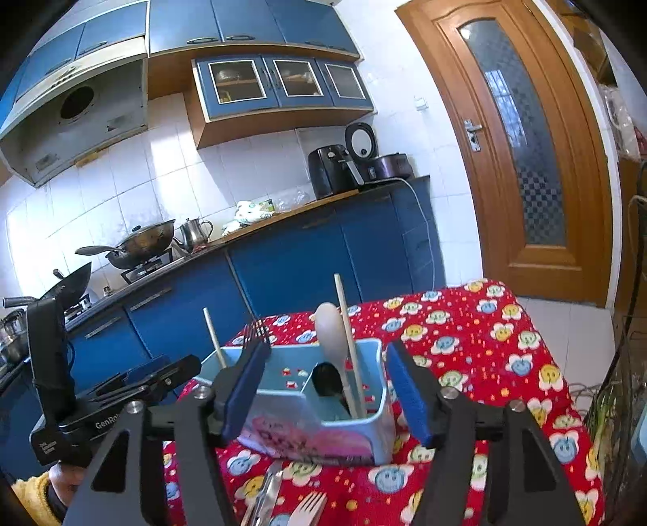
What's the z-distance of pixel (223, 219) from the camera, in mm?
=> It's about 1195 mm away.
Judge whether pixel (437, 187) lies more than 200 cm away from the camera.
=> no
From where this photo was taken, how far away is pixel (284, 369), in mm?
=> Its depth is about 245 mm.
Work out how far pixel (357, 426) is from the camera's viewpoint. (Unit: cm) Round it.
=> 16 cm or so.
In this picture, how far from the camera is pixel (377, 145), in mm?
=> Its depth is about 1502 mm.
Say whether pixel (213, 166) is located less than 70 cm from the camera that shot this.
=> no
